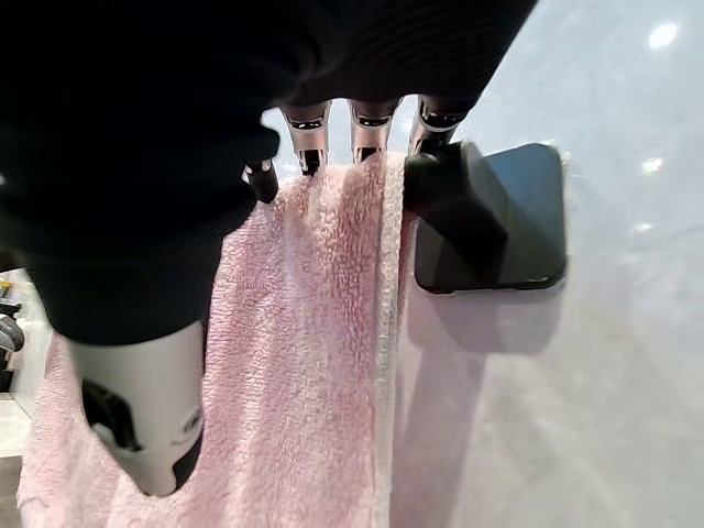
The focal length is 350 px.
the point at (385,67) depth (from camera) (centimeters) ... 8.0
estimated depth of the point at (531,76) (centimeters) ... 21.6
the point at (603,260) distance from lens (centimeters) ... 16.5
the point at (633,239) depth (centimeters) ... 16.0
